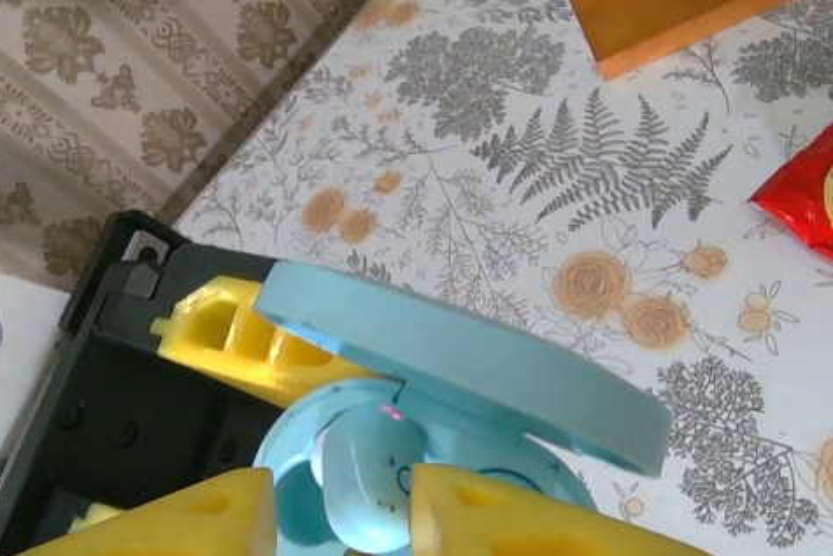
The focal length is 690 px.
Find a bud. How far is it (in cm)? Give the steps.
Location: (365, 490)
Opposite edges: (355, 547), (377, 405)
Apparent span = √((377 − 355)² + (547 − 405)²) = 144 px
True span ≈ 2.2 cm
Depth = focal length × true span / apparent span = 690 × 2.2 / 144 = 10.5 cm
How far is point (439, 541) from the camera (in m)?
0.071
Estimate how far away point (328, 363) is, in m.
0.127
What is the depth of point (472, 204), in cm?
44.6
